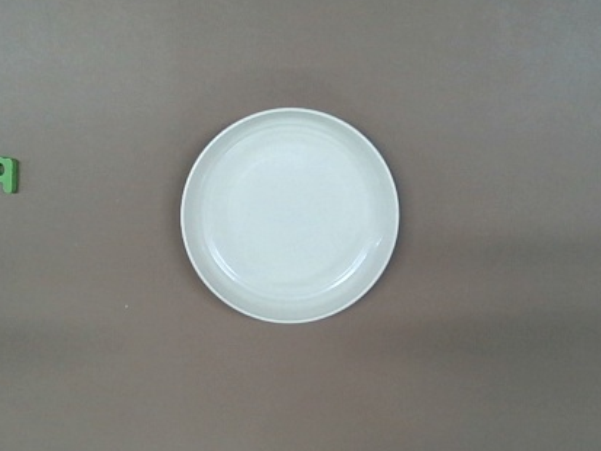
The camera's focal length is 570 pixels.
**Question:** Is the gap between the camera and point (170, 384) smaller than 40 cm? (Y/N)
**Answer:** N

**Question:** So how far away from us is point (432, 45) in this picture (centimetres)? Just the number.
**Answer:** 51.7

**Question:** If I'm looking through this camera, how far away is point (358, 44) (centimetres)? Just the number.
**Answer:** 51.5

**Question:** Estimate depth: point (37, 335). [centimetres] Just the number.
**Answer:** 55.1

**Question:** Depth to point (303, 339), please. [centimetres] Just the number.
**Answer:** 55.9

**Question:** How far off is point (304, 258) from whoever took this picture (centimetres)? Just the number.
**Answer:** 54.1

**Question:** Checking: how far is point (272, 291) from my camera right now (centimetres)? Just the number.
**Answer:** 54.2

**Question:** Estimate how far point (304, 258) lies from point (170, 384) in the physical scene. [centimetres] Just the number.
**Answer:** 19.2

